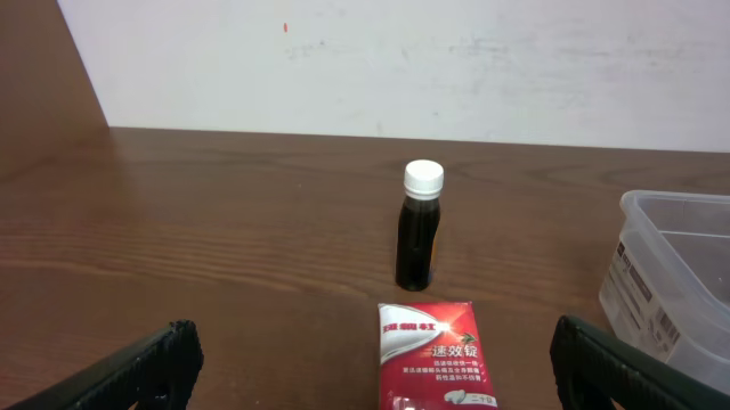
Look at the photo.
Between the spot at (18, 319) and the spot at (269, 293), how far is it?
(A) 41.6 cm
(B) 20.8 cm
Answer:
(B)
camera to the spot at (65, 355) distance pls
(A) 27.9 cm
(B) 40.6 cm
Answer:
(A)
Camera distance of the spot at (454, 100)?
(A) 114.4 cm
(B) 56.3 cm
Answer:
(B)
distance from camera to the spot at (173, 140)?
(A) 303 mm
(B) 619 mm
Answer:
(B)
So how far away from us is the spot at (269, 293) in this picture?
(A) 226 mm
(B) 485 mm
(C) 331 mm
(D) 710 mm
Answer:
(C)
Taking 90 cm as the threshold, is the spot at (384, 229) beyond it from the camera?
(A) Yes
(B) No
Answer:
(B)
